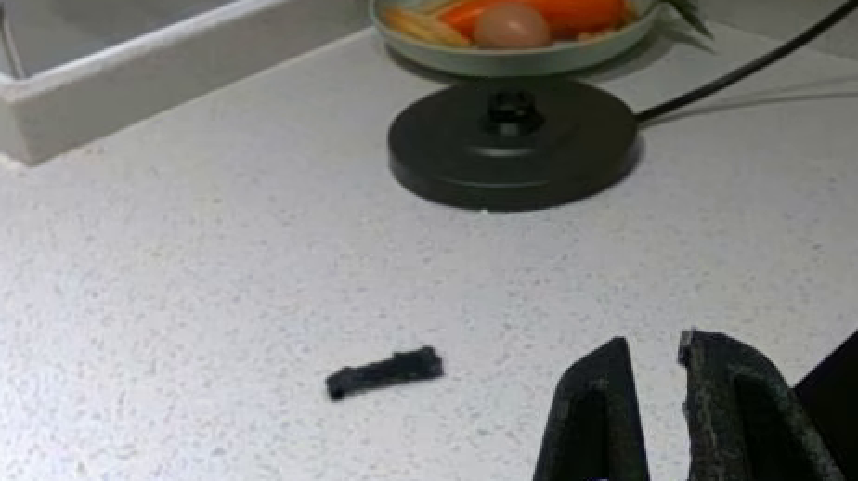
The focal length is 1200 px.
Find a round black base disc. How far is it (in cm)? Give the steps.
Location: (517, 145)
Edges: (390, 144), (636, 144)
Apparent size = 636 - 390 = 246 px
Real size: about 13.6 cm
Depth = focal length * real size / apparent size = 1200 * 13.6 / 246 = 66.3 cm
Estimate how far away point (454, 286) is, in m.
0.575
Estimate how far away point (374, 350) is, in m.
0.536
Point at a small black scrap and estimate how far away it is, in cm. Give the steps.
Location: (409, 368)
Edges: (328, 386), (440, 360)
Apparent size = sqrt((440 - 328)^2 + (386 - 360)^2) = 115 px
Real size: about 4.9 cm
Depth = focal length * real size / apparent size = 1200 * 4.9 / 115 = 51.1 cm
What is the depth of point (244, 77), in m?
0.770
